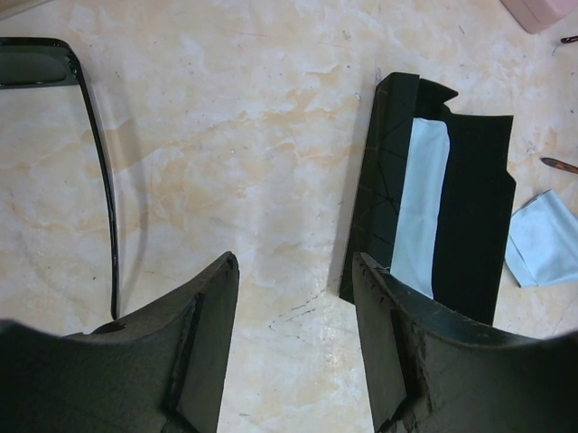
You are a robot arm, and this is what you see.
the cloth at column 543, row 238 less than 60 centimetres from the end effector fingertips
Yes

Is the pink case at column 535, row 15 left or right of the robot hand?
right

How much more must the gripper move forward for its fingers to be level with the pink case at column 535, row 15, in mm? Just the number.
236

